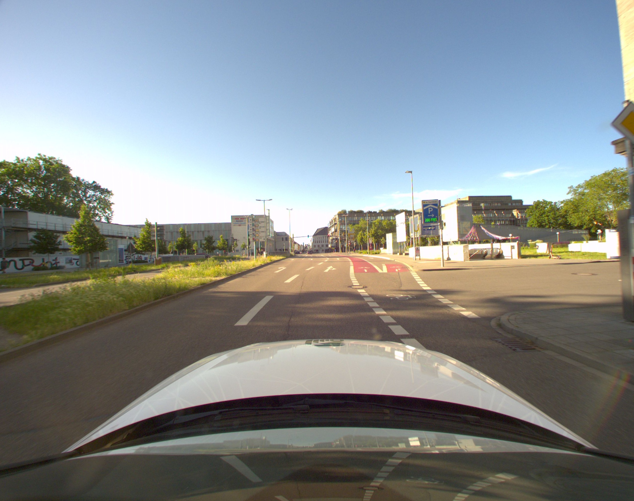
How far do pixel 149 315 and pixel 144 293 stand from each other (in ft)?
5.58

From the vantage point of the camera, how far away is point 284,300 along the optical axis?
280 inches

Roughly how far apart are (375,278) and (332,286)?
3.03 m

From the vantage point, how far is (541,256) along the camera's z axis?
19.5 metres

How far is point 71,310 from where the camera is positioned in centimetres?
476

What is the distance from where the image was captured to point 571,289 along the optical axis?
735 cm

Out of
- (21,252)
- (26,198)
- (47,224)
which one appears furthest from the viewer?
(26,198)

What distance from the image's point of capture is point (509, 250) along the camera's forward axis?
21.8m

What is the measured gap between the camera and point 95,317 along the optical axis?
16.4ft

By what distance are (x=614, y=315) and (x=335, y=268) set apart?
13394 mm

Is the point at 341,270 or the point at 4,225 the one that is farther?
the point at 4,225

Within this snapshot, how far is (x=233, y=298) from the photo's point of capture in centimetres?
743

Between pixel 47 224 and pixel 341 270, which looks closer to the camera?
pixel 341 270

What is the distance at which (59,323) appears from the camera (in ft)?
14.9

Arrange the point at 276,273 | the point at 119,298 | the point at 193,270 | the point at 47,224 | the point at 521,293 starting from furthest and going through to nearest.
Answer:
the point at 47,224 → the point at 276,273 → the point at 193,270 → the point at 521,293 → the point at 119,298

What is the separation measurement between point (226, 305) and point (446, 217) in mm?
80005

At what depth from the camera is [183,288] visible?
27.0ft

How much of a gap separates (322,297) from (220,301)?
3012 millimetres

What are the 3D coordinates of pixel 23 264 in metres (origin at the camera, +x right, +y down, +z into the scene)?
(-41.98, 2.07, 33.44)

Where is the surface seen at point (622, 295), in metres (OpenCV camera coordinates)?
(5.32, 0.80, 4.19)

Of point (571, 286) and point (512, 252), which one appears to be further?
point (512, 252)

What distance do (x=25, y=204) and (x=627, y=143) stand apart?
76593 millimetres

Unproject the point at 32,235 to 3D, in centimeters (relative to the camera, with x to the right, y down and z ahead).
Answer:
(-4310, -197, 3534)
